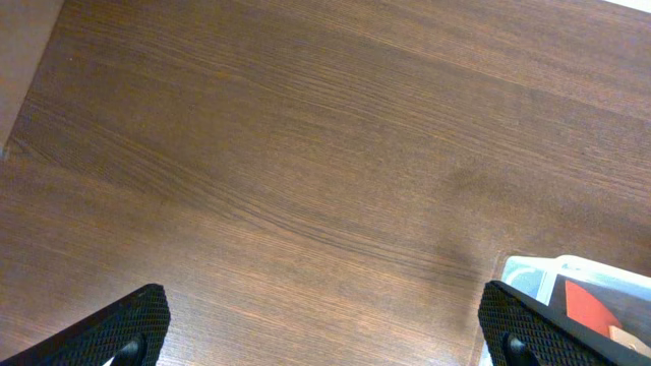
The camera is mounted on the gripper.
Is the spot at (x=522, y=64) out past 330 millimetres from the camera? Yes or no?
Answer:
yes
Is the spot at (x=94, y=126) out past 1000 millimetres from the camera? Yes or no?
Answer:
no
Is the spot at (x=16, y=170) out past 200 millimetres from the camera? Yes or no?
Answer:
yes
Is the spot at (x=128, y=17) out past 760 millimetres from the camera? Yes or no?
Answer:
no
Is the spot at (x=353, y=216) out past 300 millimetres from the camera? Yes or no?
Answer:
yes
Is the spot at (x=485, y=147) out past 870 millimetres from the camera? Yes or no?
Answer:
no
